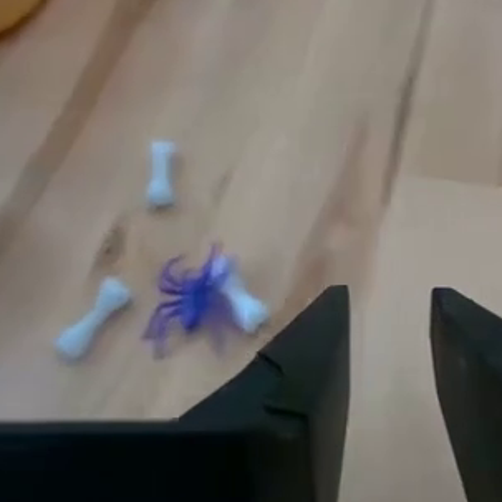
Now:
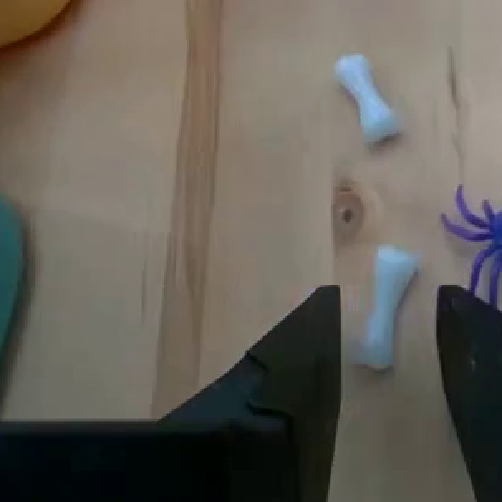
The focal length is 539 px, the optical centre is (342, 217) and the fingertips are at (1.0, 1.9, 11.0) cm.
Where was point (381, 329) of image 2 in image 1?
[83, 332]
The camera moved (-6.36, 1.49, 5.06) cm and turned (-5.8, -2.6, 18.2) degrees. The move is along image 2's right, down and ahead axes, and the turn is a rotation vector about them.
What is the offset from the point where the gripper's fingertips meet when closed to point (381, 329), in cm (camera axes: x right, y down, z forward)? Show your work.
In image 1: (83, 332)
Lens distortion: small
Corrected for the turn = (83, 332) rotated by (5.8, 2.6, -18.2) degrees = (156, 343)
Parallax in x = 156 − 381 = -225 px
Pixels from centre = 156 − 342 = -186 px
Depth = (focal length × move right − pixels from centre × move ahead) / parallax = (539 × (-6.36) − (-186) × 5.06) / (-225) = (-3428.04 − (-941.16)) / (-225) = -2486.88 / (-225) = 11.1 cm
Right of the camera = (x − centre x) × depth / focal length = (381 − 342) × 11.1 / 539 = 0.8 cm
Down from the camera = (y − centre y) × depth / focal length = (329 − 217) × 11.1 / 539 = 2.3 cm
Offset = (right, down, depth) − fingertips = (0.8, 2.3, 11.1) − (1.0, 1.9, 11.0) = (-0.2, 0.4, 0.1) cm
Would the fingertips close on that exact spot? yes
